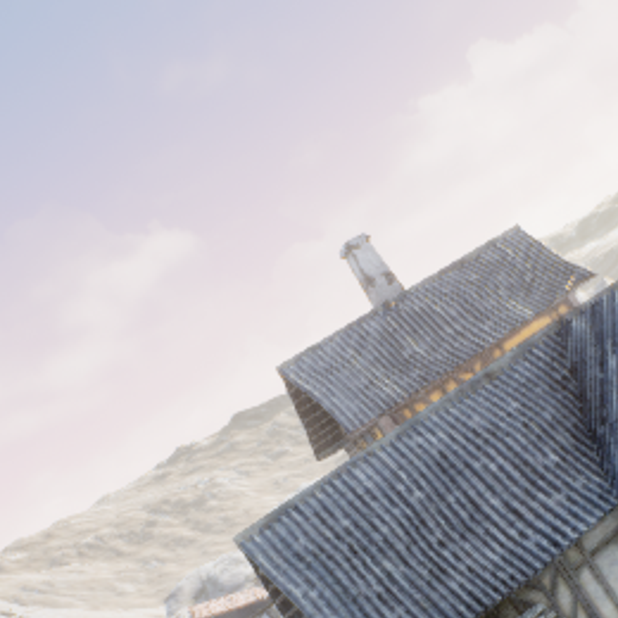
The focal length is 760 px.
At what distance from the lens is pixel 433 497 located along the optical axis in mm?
12741

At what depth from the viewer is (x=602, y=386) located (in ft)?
42.9

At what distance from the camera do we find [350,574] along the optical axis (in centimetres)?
1185

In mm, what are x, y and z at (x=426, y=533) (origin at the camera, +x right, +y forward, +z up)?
(1966, 12213, -3769)

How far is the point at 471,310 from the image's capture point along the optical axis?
24.8 m

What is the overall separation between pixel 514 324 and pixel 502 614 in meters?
13.6

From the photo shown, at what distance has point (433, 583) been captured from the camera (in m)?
11.3

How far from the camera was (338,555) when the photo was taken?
12241 millimetres

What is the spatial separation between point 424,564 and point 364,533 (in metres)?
1.24

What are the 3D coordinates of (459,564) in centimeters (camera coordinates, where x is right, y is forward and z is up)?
(241, 1154, -411)

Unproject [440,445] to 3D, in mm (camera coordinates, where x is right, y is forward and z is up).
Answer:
(2433, 13587, -2514)

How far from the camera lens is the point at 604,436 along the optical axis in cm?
1259

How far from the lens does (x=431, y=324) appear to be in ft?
81.0

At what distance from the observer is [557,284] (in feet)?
81.8

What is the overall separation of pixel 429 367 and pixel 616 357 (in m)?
10.5
